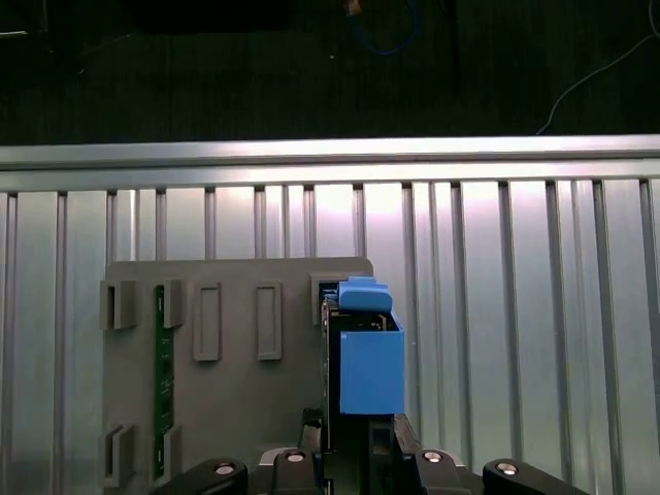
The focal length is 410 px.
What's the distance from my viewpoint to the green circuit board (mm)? 293
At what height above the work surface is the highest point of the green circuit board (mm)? 28
